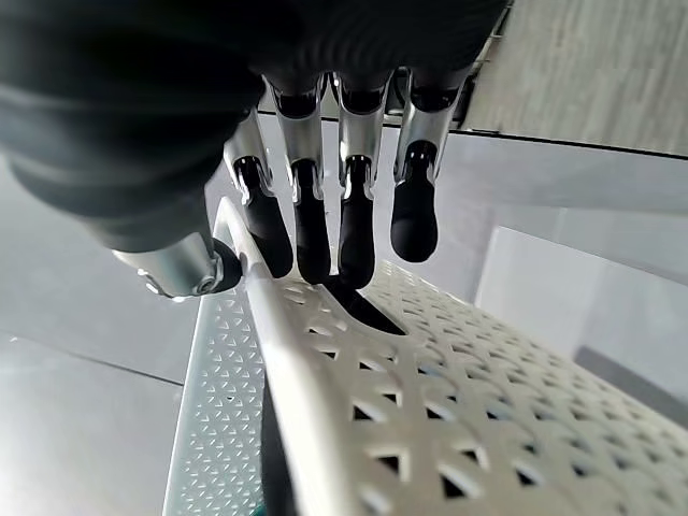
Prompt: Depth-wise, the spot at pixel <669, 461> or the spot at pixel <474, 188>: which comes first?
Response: the spot at pixel <669, 461>

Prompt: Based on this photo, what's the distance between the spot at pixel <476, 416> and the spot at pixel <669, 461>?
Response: 5 centimetres

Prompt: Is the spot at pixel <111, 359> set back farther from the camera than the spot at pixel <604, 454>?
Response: yep

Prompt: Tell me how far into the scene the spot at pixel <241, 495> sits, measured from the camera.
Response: 25 centimetres

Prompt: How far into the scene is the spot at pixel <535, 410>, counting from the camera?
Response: 8 centimetres

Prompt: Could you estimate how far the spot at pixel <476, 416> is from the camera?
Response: 7 centimetres

